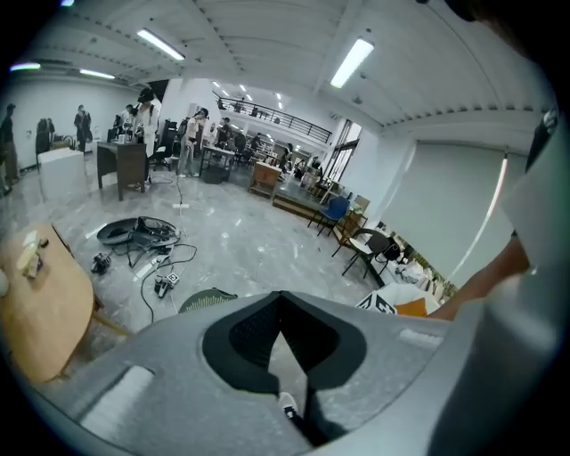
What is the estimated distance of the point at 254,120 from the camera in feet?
11.704

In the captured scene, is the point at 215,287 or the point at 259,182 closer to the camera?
the point at 215,287

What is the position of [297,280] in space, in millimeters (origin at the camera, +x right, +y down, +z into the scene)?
(156, 590, 1347)

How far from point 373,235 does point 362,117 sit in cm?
286.9

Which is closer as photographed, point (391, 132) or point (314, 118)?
point (391, 132)

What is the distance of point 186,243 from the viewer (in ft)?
3.876

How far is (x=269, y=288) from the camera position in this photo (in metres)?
1.142

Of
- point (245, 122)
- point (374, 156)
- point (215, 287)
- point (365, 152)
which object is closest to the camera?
point (215, 287)

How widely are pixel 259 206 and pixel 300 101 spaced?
353.6 cm

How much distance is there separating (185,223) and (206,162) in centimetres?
255.4

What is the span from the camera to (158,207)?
1418 millimetres

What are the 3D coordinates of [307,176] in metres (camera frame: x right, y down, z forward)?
(0.779, -1.526, 4.083)

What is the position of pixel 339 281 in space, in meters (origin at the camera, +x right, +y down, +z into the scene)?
(0.713, 0.719, 1.547)

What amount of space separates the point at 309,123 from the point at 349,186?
2348 mm

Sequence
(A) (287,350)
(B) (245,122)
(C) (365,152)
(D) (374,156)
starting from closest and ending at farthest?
(A) (287,350), (D) (374,156), (C) (365,152), (B) (245,122)

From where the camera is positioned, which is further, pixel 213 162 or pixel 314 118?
pixel 314 118

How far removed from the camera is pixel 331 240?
2.504 meters

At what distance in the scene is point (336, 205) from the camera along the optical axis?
100.78 inches

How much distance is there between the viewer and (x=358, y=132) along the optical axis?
377.0cm

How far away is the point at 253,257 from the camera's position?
140.2cm

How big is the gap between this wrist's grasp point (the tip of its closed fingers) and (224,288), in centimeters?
108.7

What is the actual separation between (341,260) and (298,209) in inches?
58.88

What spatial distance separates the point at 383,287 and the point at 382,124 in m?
3.637

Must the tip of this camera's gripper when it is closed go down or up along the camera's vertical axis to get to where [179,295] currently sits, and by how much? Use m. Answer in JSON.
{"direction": "down", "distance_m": 0.449}

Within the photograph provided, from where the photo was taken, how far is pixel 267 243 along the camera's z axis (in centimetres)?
171.5

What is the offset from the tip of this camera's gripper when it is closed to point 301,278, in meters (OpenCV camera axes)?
(0.192, 0.528, 1.287)

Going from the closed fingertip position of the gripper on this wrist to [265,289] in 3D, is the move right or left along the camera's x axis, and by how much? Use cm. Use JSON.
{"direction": "left", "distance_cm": 15.9}
